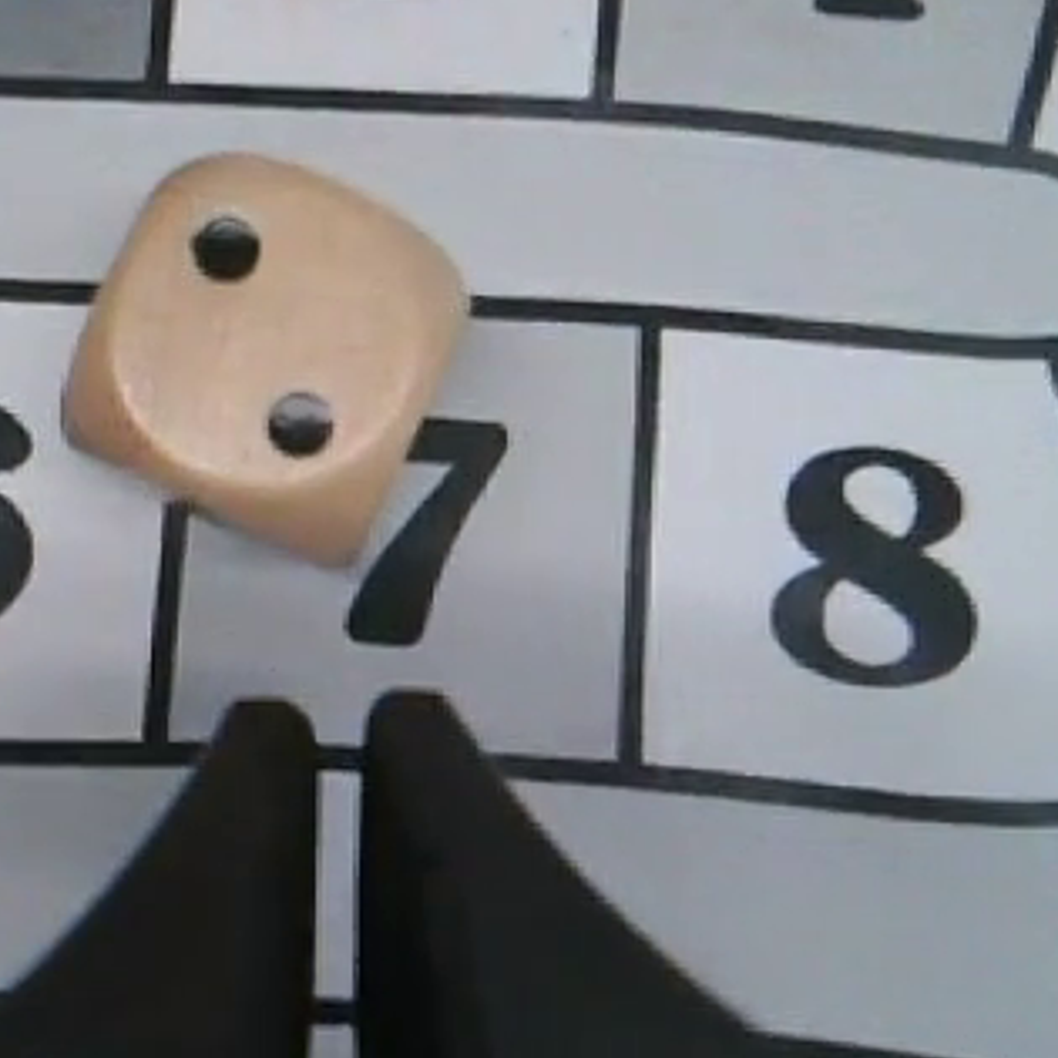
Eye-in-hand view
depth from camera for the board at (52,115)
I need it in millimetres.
167
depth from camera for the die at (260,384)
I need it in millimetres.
134
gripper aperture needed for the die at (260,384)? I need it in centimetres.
2.9
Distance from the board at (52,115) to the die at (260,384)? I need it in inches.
1.9
